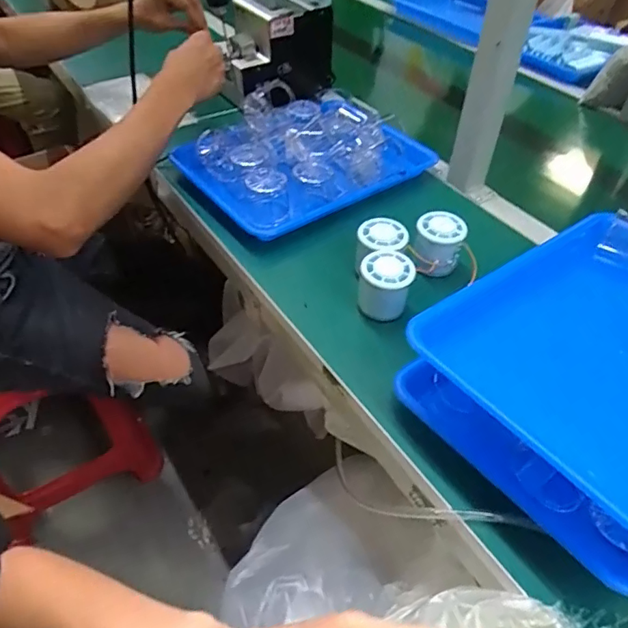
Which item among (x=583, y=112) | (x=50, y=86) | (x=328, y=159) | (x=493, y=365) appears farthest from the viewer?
(x=50, y=86)

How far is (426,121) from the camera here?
169.1 centimetres

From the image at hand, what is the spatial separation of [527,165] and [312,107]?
43.69 inches

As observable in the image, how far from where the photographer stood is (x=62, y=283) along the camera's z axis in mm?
879

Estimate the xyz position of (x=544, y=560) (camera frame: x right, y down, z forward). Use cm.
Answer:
(18.3, 19.5, 40.9)

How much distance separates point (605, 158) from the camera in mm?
997

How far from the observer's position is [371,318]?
1.868 feet

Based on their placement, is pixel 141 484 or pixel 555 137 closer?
pixel 141 484

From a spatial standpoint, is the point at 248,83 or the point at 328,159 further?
the point at 248,83

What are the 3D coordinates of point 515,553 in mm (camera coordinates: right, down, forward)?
(164, 195, 421)

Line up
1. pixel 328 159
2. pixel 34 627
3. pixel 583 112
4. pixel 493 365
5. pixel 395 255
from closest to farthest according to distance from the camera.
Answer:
pixel 34 627
pixel 493 365
pixel 395 255
pixel 328 159
pixel 583 112

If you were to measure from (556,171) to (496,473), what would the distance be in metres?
1.476

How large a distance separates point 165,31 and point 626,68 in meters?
0.805

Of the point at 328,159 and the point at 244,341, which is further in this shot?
the point at 244,341

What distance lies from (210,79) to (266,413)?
30.32 inches

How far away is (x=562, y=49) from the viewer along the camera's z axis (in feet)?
3.613

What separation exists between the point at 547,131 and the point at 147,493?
1503 mm

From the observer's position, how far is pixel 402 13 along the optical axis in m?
1.415

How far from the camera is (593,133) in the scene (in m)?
1.002

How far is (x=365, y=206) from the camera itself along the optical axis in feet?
2.408

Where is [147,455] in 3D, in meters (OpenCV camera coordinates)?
(-0.370, 0.315, 1.162)

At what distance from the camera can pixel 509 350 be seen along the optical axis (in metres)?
0.460

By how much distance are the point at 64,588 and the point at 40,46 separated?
3.023 feet
